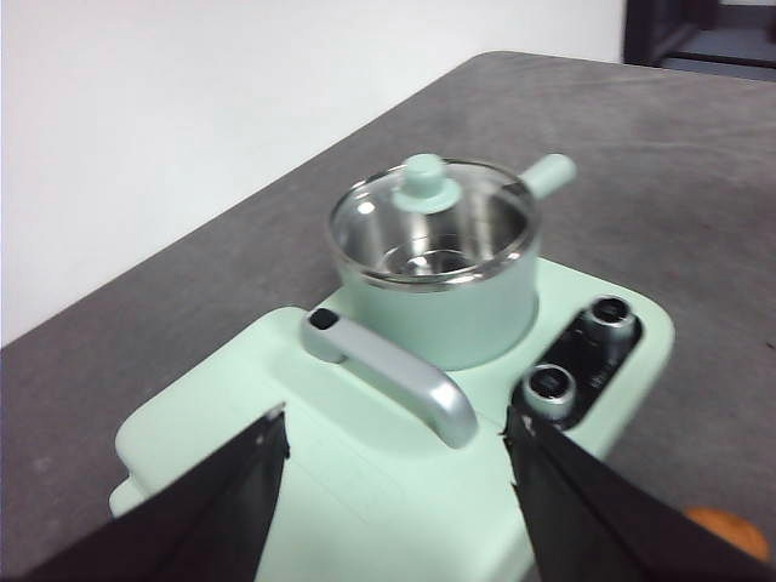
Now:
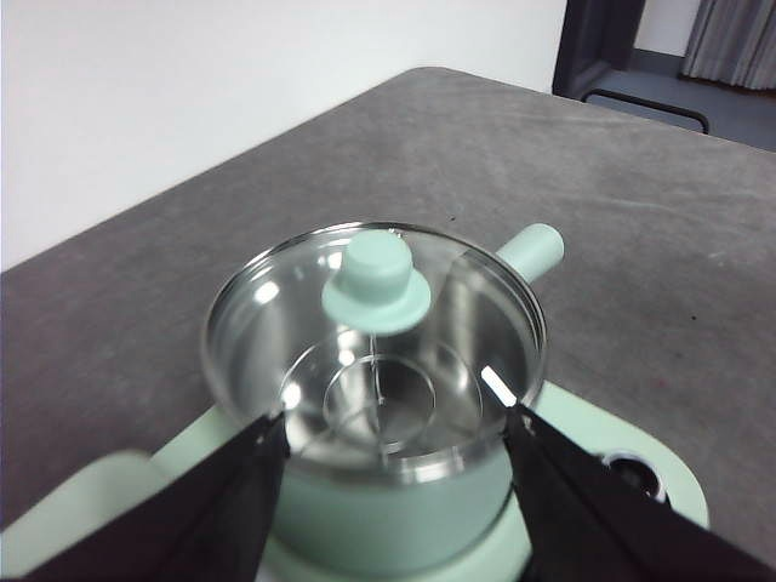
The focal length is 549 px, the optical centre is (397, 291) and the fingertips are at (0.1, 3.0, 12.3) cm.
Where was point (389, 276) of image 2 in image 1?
[430, 177]
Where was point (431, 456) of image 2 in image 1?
[461, 271]
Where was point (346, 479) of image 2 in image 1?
[414, 285]
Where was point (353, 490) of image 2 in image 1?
[419, 292]
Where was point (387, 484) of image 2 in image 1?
[436, 285]
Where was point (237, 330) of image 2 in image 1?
[350, 224]
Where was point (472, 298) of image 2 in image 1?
[489, 200]
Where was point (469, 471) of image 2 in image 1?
[486, 278]
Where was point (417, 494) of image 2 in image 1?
[455, 293]
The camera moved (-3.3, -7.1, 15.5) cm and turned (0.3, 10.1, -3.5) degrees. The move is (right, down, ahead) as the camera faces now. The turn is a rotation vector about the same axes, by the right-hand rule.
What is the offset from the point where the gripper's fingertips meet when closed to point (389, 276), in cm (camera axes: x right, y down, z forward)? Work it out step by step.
Match in image 1: (430, 177)
Lens distortion: small
With the camera's turn undone = (430, 177) rotated by (-0.3, -10.1, 3.5) degrees = (340, 179)
Parallax in y = 179 - 276 = -97 px
Pixels from centre = 179 - 291 = -112 px
Depth = (focal length * move down - pixels from centre * move ahead) / parallax = (549 * (-7.1) - (-112) * 15.5) / (-97) = (-3897.9 - (-1736)) / (-97) = -2161.9 / (-97) = 22.3 cm
Right of the camera = (x - centre x) * depth / focal length = (389 - 397) * 22.3 / 549 = -0.3 cm
Down from the camera = (y - centre y) * depth / focal length = (276 - 291) * 22.3 / 549 = -0.6 cm
Offset = (right, down, depth) - fingertips = (-0.3, -0.6, 22.3) - (0.1, 3.0, 12.3) = (-0.4, -3.6, 10.0) cm
Would the fingertips close on that exact spot? no
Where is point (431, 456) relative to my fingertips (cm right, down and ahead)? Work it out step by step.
Match in image 1: (461, 271)
Lens distortion: small
With the camera's turn undone = (461, 271) rotated by (-0.3, -10.1, 3.5) degrees = (365, 275)
Parallax in y = 275 - 456 = -181 px
Pixels from centre = 275 - 291 = -16 px
Depth = (focal length * move down - pixels from centre * move ahead) / parallax = (549 * (-7.1) - (-16) * 15.5) / (-181) = (-3897.9 - (-248)) / (-181) = -3649.9 / (-181) = 20.2 cm
Right of the camera = (x - centre x) * depth / focal length = (431 - 397) * 20.2 / 549 = 1.3 cm
Down from the camera = (y - centre y) * depth / focal length = (456 - 291) * 20.2 / 549 = 6.1 cm
Offset = (right, down, depth) - fingertips = (1.3, 6.1, 20.2) - (0.1, 3.0, 12.3) = (1.2, 3.1, 7.9) cm
Would the fingertips close on that exact spot? no
